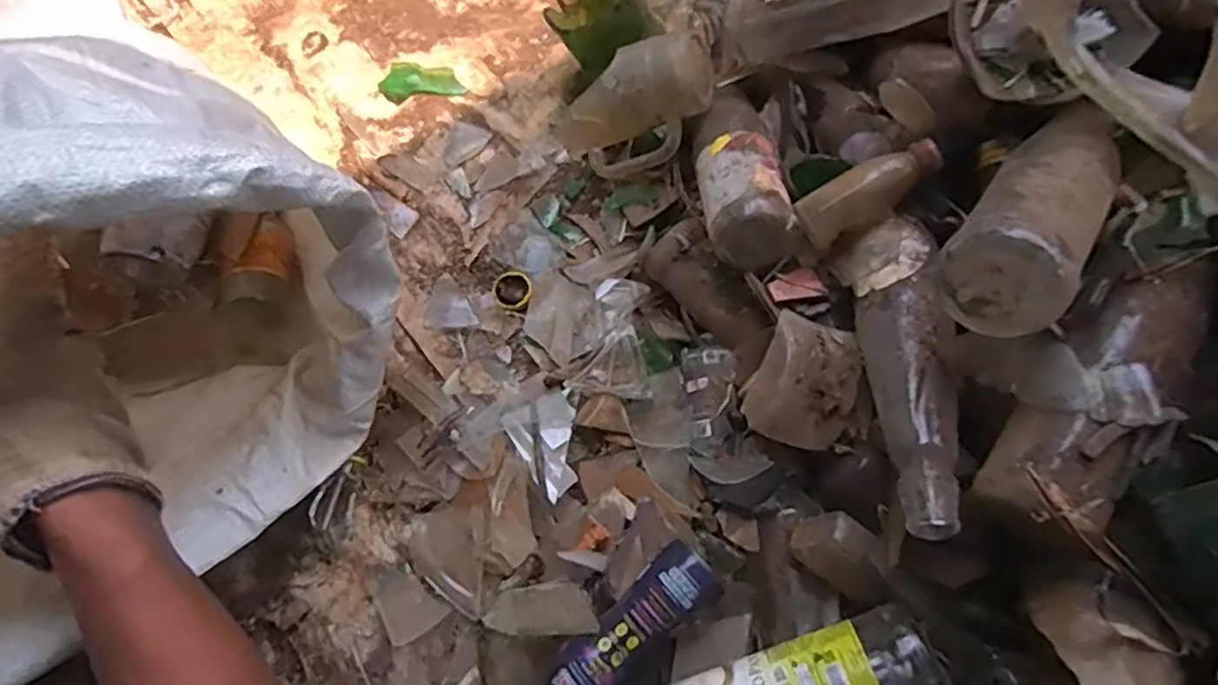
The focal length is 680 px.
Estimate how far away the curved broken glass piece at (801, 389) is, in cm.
47.7
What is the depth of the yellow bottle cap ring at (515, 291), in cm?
58.9
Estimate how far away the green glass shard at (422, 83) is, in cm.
67.2
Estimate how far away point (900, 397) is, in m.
0.41
